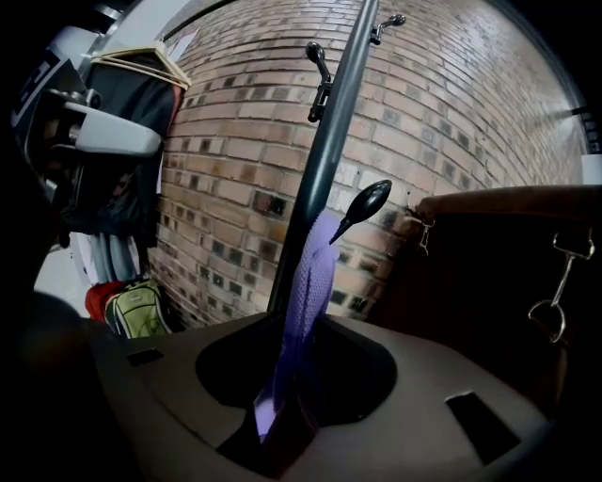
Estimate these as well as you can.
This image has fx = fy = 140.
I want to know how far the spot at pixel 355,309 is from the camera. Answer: 38.2 centimeters
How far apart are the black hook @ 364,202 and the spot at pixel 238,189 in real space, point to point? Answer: 36.4 centimeters
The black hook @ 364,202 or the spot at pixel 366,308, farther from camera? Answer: The spot at pixel 366,308
